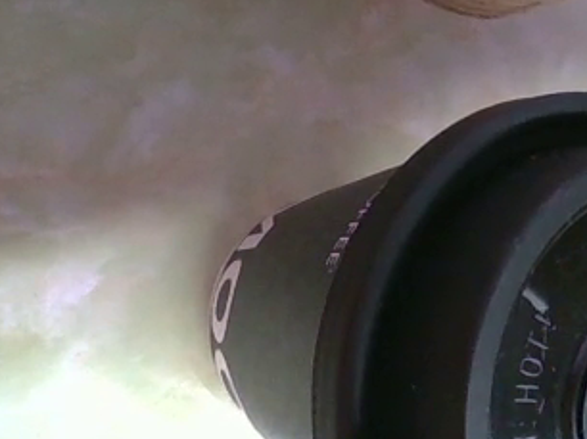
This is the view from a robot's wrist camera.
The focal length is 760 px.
(1) Which is closer: pixel (x=484, y=71), pixel (x=211, y=353)?
Solution: pixel (x=211, y=353)
(2) Which is closer: pixel (x=388, y=315), pixel (x=292, y=146)?
Solution: pixel (x=388, y=315)
(3) Which is closer: pixel (x=183, y=232), pixel (x=511, y=46)?
Solution: pixel (x=183, y=232)
(4) Tell me the distance from the viewpoint to pixel (x=31, y=200). Give it in cm.
Solution: 18.5
(5) How far are pixel (x=183, y=232) and pixel (x=31, y=200) from each other? Give it in cm.
Solution: 3.6
(6) From pixel (x=388, y=315), how far is pixel (x=211, y=353)? Give it in cm.
Solution: 11.0
